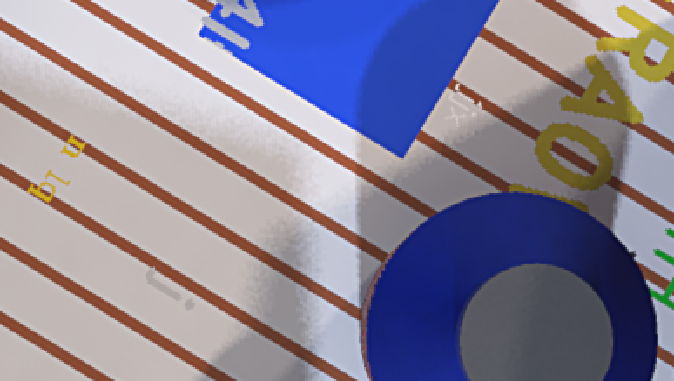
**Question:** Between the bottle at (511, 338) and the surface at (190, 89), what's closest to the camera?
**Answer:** The closer one is the bottle at (511, 338).

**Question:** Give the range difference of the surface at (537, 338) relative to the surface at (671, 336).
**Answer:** Looks like -15.0 centimeters.

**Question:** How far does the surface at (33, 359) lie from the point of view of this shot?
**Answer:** Roughly 50.6 centimeters.

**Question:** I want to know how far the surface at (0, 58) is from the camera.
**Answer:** The depth is 51.2 centimeters.

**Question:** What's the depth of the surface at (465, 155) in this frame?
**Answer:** Around 51.0 centimeters.

